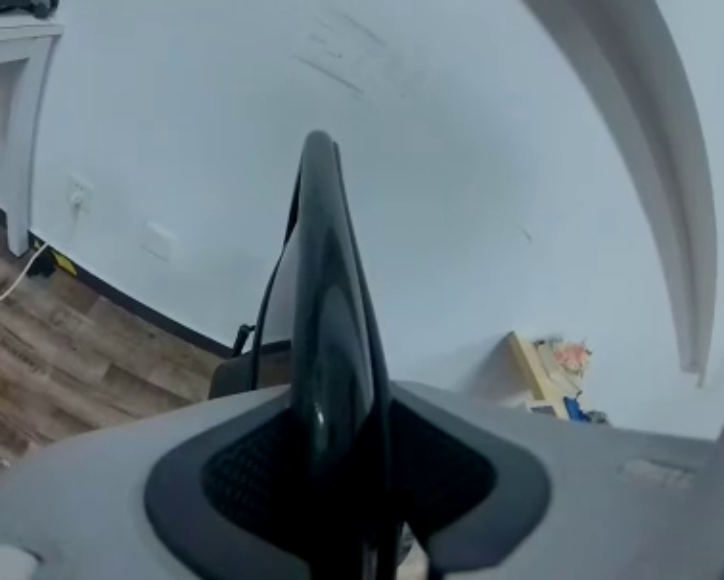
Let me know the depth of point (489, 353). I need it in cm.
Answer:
108.3
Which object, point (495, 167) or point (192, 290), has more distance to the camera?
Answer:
point (192, 290)
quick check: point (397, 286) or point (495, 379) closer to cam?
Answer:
point (397, 286)
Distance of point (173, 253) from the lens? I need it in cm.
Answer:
70.5
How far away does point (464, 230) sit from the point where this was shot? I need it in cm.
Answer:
70.8
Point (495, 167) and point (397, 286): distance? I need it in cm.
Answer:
40.5
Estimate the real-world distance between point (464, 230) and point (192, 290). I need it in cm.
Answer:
79.2
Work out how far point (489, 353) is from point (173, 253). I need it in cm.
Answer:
113.0
